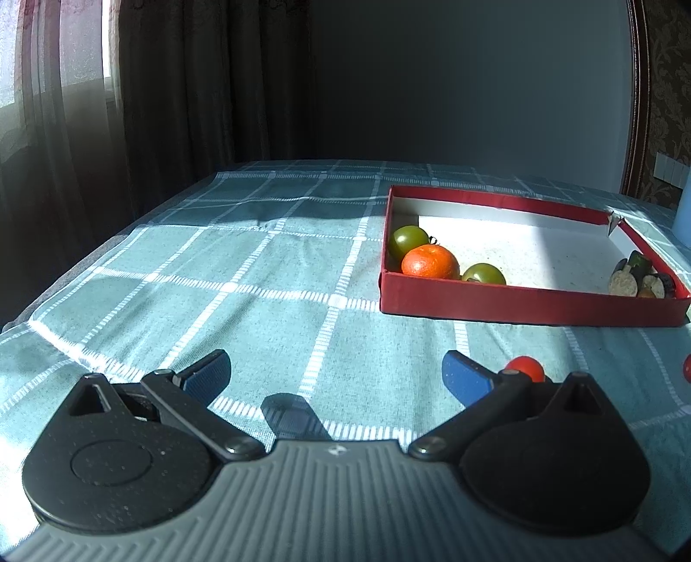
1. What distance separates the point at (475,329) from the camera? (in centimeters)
The depth is 20.5 cm.
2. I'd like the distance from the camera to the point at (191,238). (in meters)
The camera is 0.332 m from the point at (191,238).
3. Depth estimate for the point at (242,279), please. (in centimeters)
Somewhere near 26.4 cm.
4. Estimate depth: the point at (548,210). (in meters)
Its depth is about 0.329 m.
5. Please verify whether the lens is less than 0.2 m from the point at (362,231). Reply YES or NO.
NO
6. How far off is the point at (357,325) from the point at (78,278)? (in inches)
Best guess: 12.1 in.
